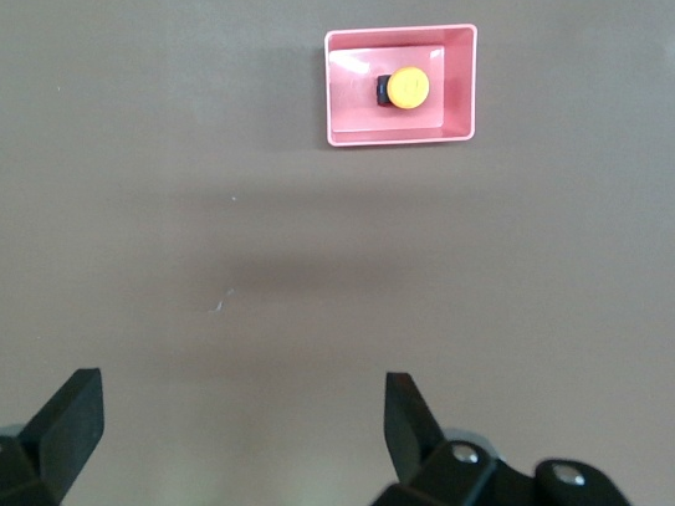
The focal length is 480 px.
Q1. Would the yellow button @ 408,83 remain out ahead of the end effector after it moves 10 cm forward?
A1. Yes.

Q2. How far across, left or right, is the yellow button @ 408,83 from the jaws?
A2. 13.5 cm to the right.

Q3. According to the camera on the gripper, do we move up or down to point at the yellow button @ 408,83?
A3. Up.

